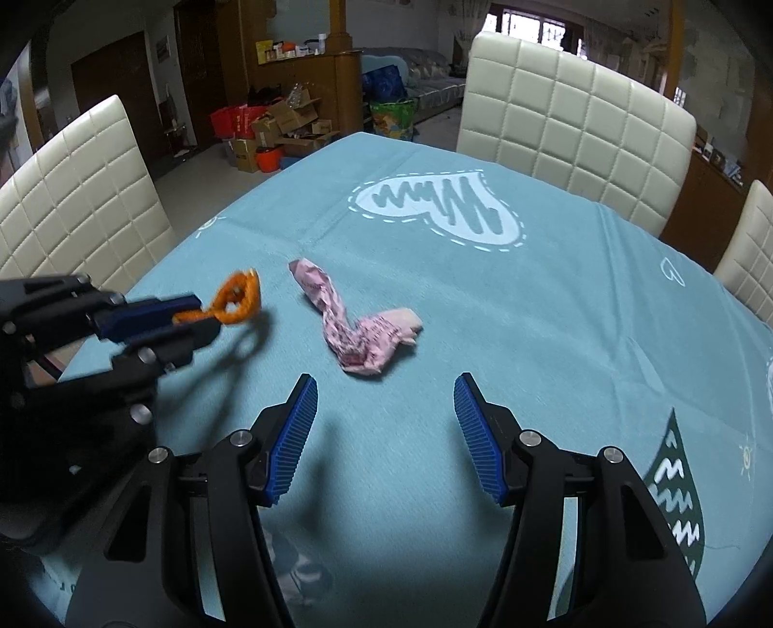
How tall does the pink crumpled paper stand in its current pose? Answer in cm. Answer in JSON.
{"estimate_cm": 2.8}
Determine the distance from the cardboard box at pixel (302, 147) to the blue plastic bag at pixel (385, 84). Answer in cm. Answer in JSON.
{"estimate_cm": 92.2}
